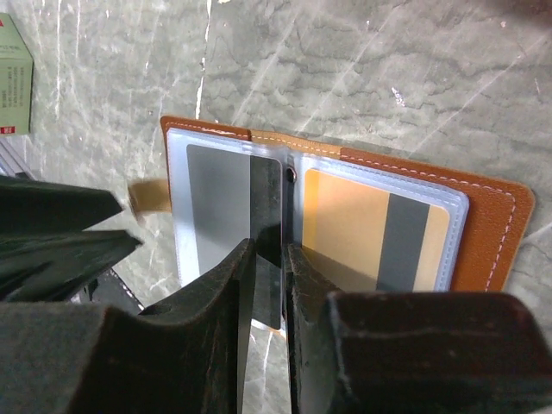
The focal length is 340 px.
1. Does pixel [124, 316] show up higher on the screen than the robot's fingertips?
no
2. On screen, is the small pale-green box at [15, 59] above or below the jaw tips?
above
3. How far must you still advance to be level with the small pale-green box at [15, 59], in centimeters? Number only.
20.2
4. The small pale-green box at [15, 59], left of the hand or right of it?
left
